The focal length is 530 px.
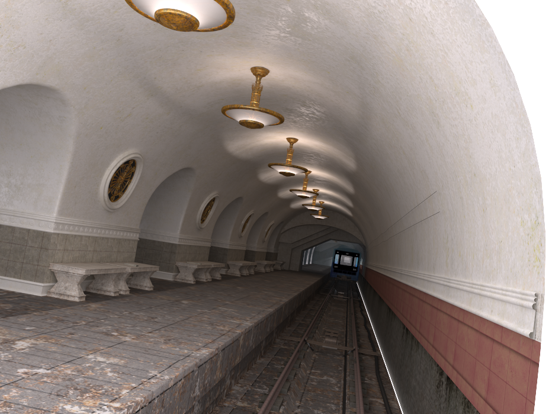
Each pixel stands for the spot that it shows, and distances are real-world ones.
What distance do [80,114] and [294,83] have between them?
3381mm

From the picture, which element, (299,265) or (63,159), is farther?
(299,265)

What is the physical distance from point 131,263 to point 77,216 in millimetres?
2282

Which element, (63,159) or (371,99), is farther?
(63,159)

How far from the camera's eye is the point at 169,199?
1394 cm

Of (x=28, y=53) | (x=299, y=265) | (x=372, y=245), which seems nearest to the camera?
(x=28, y=53)

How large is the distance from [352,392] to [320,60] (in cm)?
568

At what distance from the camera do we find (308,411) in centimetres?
809

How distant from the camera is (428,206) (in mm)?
6928

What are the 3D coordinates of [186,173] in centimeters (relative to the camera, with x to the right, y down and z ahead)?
(-224, -84, 1318)

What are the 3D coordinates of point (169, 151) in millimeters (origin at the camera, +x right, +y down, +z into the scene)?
(-2218, -1143, 10850)

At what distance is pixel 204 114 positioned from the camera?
403 inches

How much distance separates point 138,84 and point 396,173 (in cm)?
439

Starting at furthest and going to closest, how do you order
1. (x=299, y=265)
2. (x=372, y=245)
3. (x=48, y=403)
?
1. (x=299, y=265)
2. (x=372, y=245)
3. (x=48, y=403)

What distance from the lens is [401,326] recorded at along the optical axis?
10297 millimetres

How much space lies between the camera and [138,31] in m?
6.61

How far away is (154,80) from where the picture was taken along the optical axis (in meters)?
8.03

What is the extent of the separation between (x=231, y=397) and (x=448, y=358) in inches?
148

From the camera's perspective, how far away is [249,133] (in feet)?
40.7

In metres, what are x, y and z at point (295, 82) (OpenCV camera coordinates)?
(0.31, -2.03, 8.54)

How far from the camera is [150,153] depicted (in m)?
10.2

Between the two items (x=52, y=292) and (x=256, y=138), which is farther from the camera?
(x=256, y=138)

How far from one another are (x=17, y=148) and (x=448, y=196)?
636 cm
